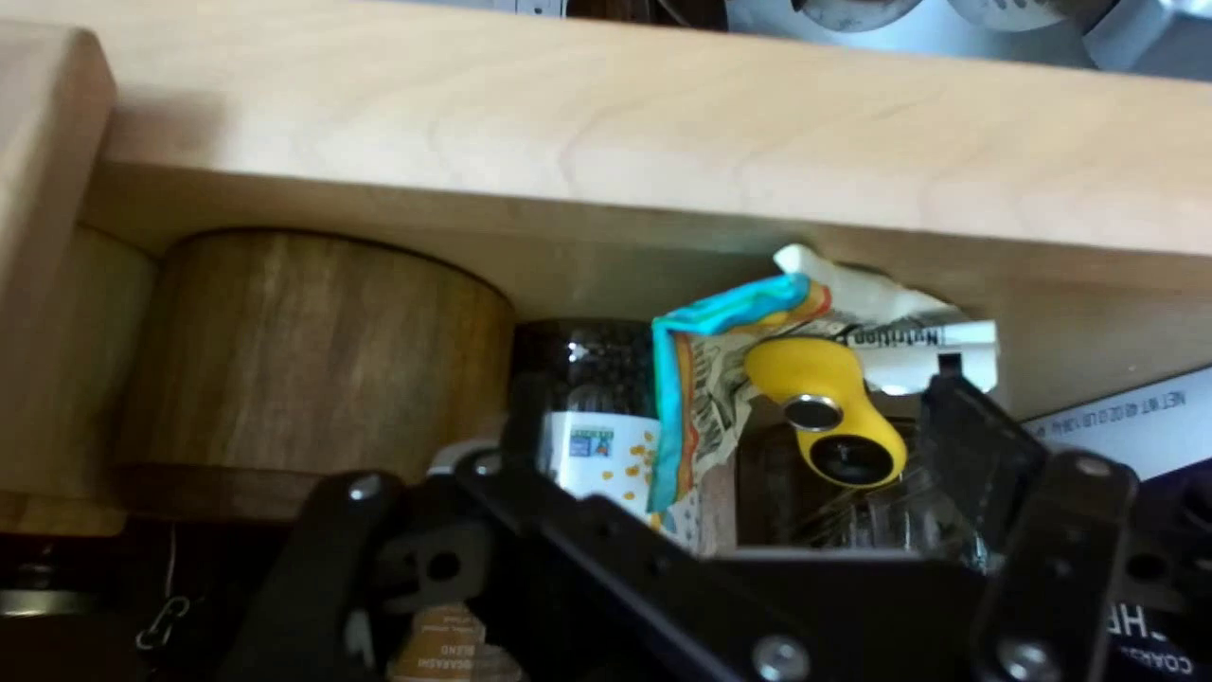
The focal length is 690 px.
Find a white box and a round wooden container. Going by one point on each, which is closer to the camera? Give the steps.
White box: at (1131, 429), depth ≈ 24.5 cm
Round wooden container: at (312, 351), depth ≈ 15.2 cm
Compare the depths: 15.2 < 24.5
Closer to the camera: round wooden container
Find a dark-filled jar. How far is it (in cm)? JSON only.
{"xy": [602, 375], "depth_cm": 20.9}
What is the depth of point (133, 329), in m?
0.168
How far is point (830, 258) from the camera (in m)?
0.148
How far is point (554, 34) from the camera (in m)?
0.138
